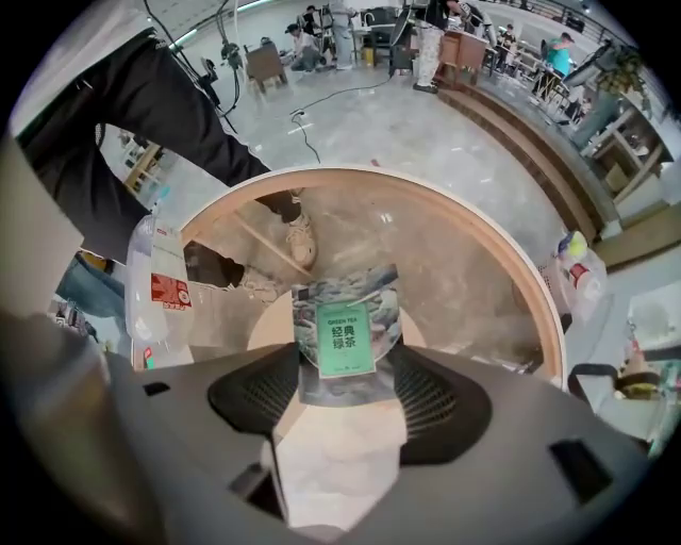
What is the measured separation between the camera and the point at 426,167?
735 millimetres

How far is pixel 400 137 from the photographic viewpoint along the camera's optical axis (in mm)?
830

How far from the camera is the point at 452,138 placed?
77.4 centimetres

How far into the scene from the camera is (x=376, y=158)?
802 millimetres

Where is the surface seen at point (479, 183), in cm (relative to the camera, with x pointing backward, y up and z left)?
(-65.6, 46.5, -72.4)

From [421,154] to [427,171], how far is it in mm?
151

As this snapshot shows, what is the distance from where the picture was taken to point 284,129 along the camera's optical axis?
100.7 cm

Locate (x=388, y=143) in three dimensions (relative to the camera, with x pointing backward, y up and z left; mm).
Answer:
(-827, 784, -269)

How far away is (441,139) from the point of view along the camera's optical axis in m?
0.783

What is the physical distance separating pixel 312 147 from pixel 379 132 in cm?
46.2

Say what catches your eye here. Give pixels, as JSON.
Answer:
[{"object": "packet", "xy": [347, 326]}, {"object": "red label", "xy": [161, 286]}]

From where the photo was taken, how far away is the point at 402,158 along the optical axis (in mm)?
775

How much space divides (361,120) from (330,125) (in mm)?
236

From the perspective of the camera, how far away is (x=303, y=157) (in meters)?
0.856

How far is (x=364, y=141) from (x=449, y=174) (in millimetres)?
560
